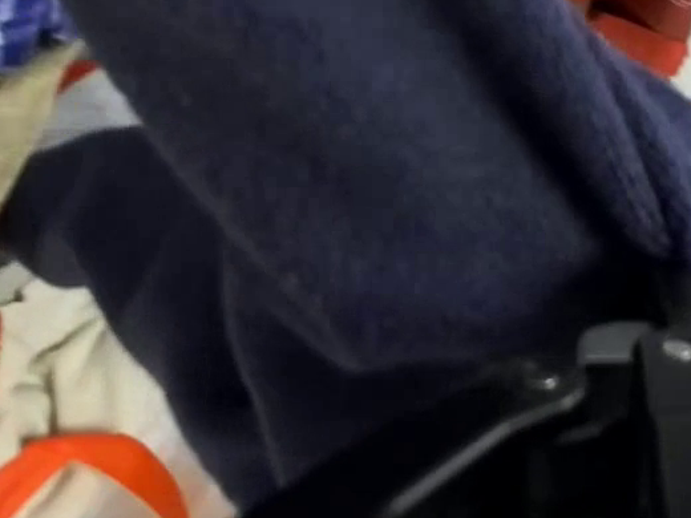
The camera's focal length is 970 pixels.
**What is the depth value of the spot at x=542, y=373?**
About 12 centimeters.

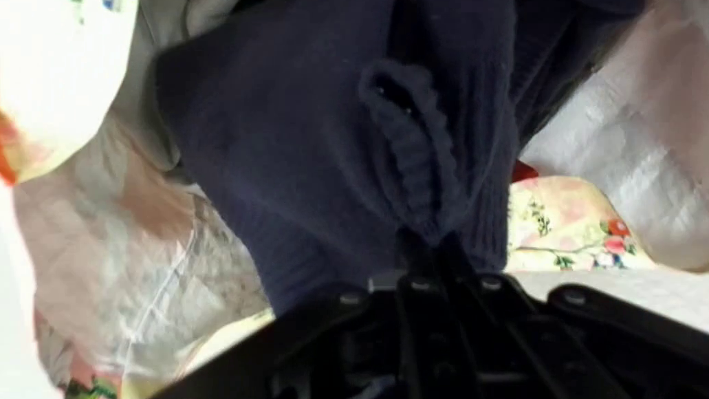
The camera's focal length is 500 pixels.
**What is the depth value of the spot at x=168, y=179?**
About 39 centimeters.

